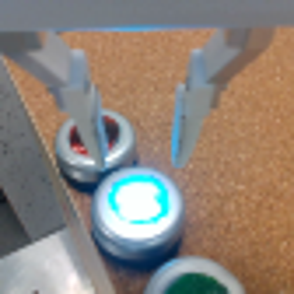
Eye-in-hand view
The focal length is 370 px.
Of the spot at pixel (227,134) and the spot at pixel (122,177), the spot at pixel (227,134) is lower.
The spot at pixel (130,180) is 4.4 cm above the tabletop.
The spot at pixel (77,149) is 3.8 cm above the tabletop.
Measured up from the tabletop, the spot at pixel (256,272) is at 0.0 cm.
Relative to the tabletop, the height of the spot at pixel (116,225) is 4.0 cm.
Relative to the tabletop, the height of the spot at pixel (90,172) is 2.9 cm.
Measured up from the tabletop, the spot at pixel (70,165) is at 3.0 cm.
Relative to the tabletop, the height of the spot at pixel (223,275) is 3.3 cm.
